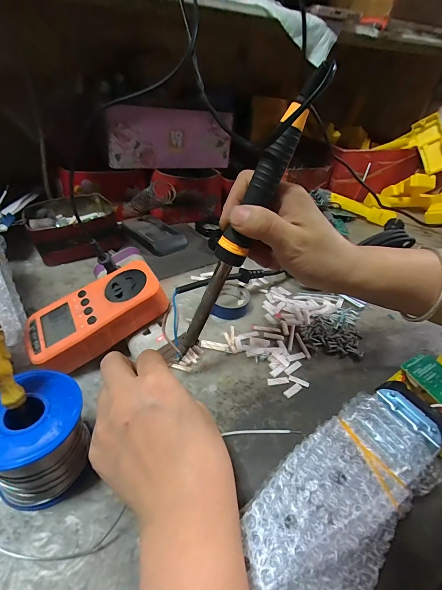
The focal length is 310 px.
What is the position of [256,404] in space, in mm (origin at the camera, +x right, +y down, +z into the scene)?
(33, 100, 281)

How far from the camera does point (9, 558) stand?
0.185 m

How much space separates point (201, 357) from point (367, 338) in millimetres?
196

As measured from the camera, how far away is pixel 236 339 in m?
0.338

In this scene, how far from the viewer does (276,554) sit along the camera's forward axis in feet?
0.602

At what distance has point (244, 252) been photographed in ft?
0.763

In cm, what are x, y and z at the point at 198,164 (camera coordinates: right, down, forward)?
(-3.8, -22.3, 52.6)

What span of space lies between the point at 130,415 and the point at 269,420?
0.137 metres

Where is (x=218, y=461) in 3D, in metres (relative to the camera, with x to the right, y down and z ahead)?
(-0.001, 0.097, 0.180)

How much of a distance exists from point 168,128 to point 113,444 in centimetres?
45.6

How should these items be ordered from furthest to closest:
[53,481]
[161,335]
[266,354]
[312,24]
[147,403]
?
1. [312,24]
2. [266,354]
3. [161,335]
4. [53,481]
5. [147,403]

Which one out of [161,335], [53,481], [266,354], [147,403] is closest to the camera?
[147,403]

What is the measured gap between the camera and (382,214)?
0.615 meters

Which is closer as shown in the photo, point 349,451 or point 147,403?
point 147,403

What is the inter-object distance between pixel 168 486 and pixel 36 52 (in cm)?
78.9

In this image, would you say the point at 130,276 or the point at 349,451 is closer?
the point at 349,451

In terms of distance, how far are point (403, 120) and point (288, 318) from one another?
862 mm

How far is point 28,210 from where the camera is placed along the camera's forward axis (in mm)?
420

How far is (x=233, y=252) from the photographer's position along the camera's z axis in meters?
0.231

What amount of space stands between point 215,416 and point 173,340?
7.7cm

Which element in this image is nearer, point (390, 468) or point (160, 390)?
point (160, 390)

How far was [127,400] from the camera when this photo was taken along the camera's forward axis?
0.604ft

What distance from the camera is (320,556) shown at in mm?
182
